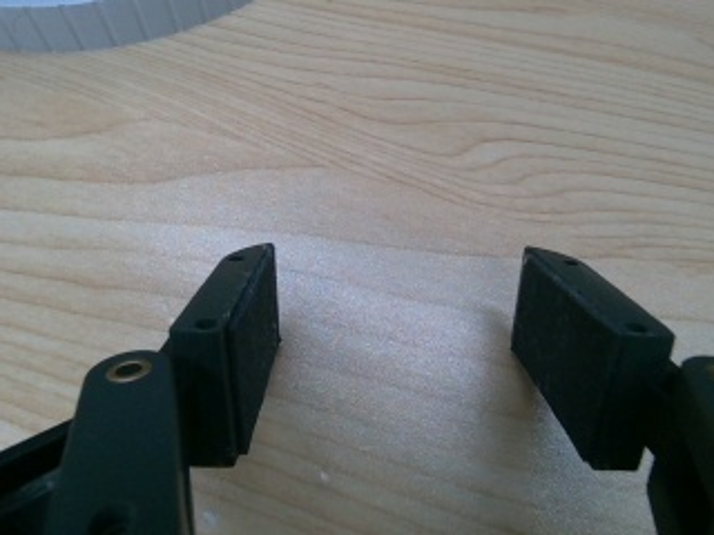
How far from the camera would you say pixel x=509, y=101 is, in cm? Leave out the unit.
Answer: 14.6
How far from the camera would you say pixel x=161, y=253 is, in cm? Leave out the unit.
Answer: 11.9
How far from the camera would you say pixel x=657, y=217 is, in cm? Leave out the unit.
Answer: 12.6
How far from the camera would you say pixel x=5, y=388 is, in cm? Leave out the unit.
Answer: 10.3
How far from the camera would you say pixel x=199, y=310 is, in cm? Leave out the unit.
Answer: 7.1
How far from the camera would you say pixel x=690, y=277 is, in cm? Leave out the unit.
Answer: 11.7
